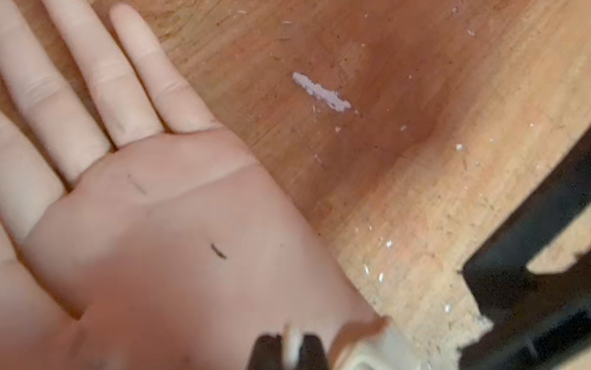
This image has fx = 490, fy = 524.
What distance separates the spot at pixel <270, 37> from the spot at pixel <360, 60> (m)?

0.043

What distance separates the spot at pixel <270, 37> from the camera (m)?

0.209

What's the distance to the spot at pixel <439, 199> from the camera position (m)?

0.212

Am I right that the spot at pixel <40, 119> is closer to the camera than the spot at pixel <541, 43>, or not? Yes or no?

Yes

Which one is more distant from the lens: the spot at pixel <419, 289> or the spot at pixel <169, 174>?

spot at pixel <419, 289>

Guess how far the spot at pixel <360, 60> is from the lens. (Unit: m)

0.219

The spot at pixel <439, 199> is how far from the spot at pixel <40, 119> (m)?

0.158

